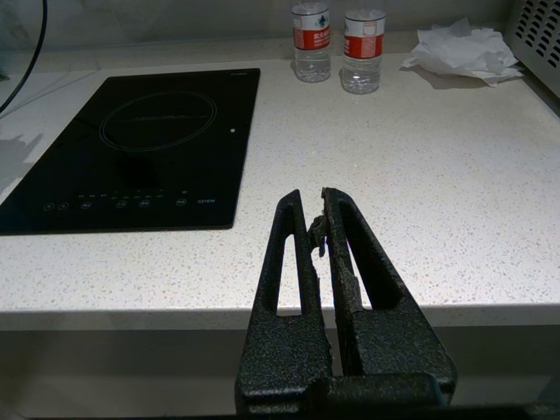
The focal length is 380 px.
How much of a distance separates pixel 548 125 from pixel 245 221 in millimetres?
469

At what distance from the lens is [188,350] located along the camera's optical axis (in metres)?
0.43

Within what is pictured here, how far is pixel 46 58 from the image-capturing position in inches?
32.16

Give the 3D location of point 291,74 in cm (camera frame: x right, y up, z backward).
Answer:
(2.2, 25.8, -72.5)

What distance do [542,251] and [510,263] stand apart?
0.04 meters

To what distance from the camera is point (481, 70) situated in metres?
0.64

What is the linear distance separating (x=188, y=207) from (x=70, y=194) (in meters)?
0.17

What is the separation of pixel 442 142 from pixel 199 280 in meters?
0.38

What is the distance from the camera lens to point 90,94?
2.392 feet

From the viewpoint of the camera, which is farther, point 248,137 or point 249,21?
point 249,21

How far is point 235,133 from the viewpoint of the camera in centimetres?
58.0

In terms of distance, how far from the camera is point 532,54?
2.005 ft

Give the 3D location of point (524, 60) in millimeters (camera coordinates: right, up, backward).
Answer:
(421, 258, -637)

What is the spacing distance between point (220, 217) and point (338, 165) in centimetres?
17.5

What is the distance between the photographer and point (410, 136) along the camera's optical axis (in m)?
0.55

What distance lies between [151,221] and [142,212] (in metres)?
0.02

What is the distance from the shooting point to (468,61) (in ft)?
2.10

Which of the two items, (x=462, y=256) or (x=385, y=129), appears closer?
(x=462, y=256)

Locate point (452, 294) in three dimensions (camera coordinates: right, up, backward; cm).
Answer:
(16.6, -8.2, -35.7)

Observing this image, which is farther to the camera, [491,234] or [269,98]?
[269,98]

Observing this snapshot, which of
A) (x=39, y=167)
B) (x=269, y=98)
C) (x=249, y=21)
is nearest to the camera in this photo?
(x=39, y=167)

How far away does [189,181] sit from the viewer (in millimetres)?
502

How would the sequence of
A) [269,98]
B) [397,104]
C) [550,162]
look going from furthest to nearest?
1. [269,98]
2. [397,104]
3. [550,162]
